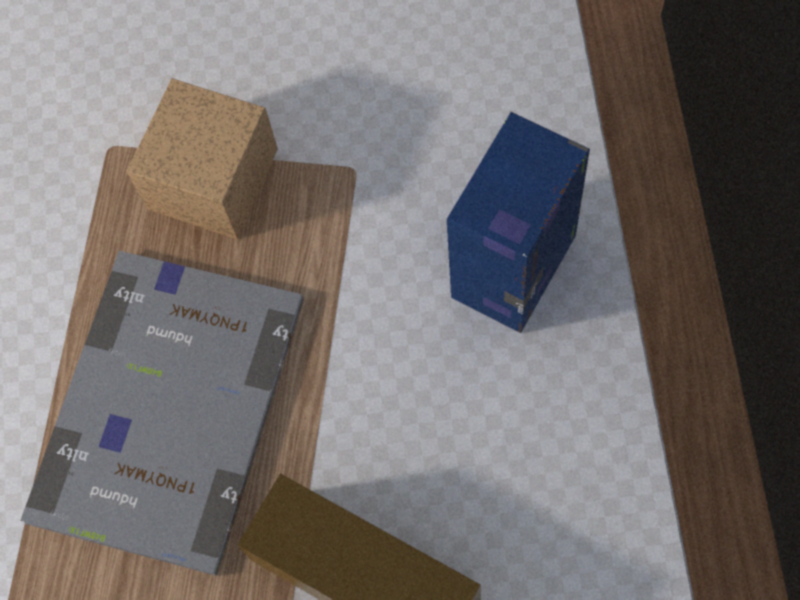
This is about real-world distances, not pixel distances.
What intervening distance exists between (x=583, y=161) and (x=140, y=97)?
423 mm

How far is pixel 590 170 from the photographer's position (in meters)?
1.16

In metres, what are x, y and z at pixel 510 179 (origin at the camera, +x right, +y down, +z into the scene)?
(0.078, -0.085, 0.981)

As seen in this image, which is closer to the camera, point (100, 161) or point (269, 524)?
point (269, 524)

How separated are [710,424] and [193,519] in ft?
3.70

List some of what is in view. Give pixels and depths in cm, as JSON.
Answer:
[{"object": "block", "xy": [343, 552], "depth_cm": 98.9}]

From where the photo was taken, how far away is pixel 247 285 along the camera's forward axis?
3.688 feet

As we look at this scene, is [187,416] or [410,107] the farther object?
[410,107]

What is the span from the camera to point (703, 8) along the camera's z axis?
1.95 m

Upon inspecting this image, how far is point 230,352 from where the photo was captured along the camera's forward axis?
3.625 feet

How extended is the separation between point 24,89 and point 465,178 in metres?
0.39

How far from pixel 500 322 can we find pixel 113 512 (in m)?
0.34

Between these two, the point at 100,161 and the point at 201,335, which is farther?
the point at 100,161

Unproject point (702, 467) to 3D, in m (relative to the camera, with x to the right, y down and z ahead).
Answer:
(0.433, 0.240, 1.990)

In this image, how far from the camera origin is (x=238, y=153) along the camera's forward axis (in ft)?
3.60

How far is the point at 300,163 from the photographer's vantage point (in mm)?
1173

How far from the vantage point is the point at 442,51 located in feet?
3.95

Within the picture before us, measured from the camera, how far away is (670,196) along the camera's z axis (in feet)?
7.02
